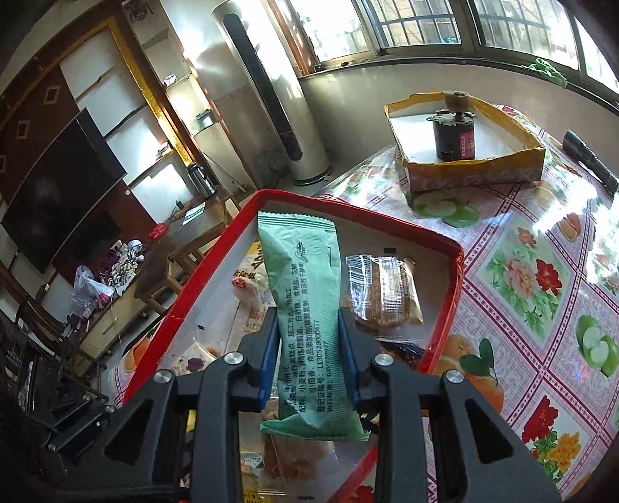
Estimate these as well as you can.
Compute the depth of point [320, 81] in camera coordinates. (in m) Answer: Around 1.473 meters.
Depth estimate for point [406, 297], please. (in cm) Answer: That's 13.8 centimeters.
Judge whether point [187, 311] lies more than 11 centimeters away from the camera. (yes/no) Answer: yes
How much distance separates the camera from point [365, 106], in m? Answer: That's 1.361 meters.
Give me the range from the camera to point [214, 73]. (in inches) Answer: Its depth is about 52.8 inches.
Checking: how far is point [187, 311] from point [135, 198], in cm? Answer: ~190.2 centimeters
